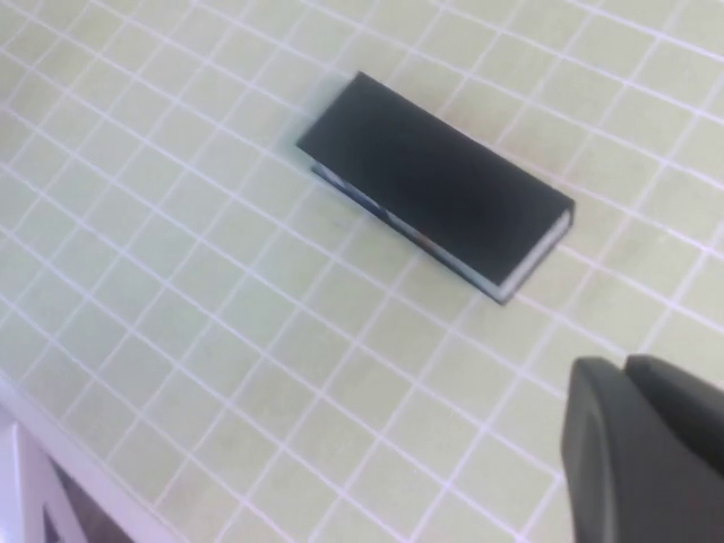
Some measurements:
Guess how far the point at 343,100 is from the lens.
~46.6 cm
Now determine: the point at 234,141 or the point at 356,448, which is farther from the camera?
the point at 234,141
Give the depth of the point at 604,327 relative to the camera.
~40.7 cm
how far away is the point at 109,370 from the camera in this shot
~49.1 cm
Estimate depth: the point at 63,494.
~46.8 cm
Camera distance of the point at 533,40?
~48.2 cm
